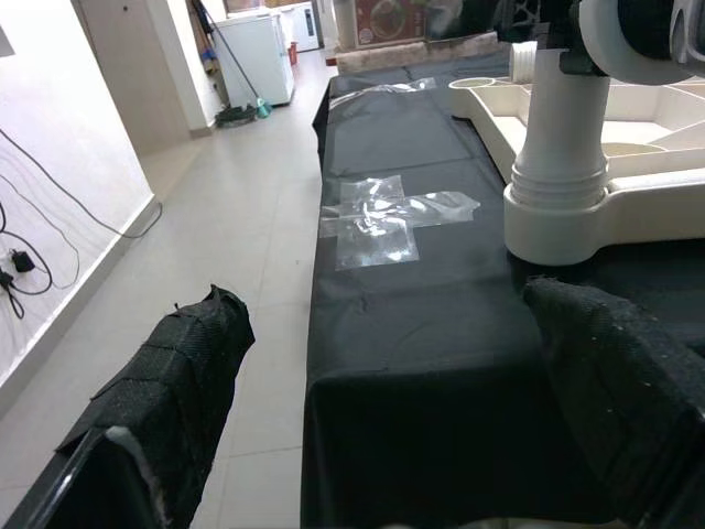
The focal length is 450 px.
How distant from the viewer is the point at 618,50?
0.172 meters

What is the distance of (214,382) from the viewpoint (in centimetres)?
8.0

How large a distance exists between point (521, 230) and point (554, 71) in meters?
0.088

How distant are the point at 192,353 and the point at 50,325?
1619mm

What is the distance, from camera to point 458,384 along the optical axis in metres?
0.216

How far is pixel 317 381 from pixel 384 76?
75.3 cm

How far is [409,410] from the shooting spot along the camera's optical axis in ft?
0.716

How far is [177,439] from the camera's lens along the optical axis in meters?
0.068

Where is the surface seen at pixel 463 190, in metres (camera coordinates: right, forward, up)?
(0.092, 0.394, 0.071)

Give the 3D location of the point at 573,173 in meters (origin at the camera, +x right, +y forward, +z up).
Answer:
(0.116, 0.241, 0.053)

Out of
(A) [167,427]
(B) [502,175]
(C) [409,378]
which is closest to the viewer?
(A) [167,427]

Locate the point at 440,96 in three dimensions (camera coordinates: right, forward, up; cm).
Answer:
(12.2, 66.8, 26.0)

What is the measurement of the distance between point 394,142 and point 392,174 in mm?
97

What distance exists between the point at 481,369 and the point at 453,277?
3.07 inches

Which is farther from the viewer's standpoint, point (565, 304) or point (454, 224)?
point (454, 224)

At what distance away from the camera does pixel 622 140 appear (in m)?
0.418

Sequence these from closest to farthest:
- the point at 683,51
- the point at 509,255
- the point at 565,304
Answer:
the point at 565,304, the point at 683,51, the point at 509,255

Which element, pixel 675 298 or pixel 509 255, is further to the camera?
pixel 509 255

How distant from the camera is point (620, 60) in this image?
0.571 feet

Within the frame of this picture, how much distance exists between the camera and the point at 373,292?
0.278 meters

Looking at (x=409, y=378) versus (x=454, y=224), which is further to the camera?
(x=454, y=224)

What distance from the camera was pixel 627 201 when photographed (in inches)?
9.91

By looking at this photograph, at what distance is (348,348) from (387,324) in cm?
2.7
